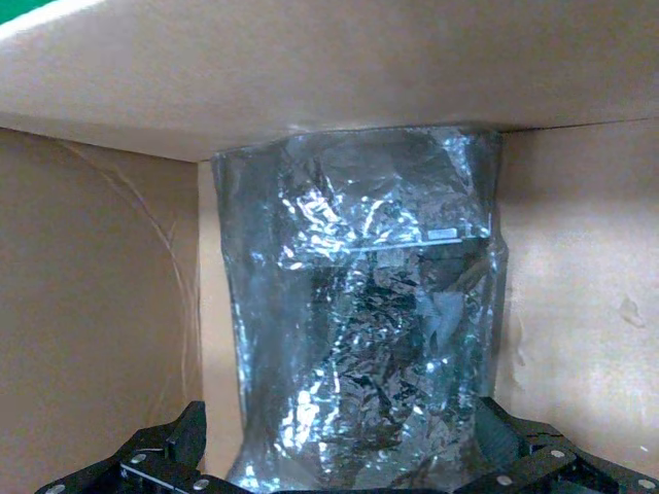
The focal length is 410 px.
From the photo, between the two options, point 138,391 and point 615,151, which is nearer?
point 615,151

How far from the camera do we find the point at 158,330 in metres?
0.263

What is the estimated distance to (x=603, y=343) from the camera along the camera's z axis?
0.592 ft

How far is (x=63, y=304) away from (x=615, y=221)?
0.893 feet

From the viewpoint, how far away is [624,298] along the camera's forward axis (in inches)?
6.93

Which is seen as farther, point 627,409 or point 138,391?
point 138,391

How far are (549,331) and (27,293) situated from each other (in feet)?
0.831

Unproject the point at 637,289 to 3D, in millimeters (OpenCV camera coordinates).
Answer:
(135, 19, 174)

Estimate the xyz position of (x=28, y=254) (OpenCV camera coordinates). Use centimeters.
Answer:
(-14.7, 0.5, 19.7)

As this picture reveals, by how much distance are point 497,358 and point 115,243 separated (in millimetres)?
221

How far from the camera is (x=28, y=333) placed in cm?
19.6

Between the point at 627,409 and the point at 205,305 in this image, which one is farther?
the point at 205,305

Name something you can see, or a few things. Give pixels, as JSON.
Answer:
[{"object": "bagged card", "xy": [361, 340]}]

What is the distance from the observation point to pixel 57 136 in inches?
8.13

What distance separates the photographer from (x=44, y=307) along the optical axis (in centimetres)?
20.3

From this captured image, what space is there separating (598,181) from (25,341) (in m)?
0.280

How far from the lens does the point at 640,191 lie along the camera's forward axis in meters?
0.172

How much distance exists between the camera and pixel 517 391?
0.198 meters
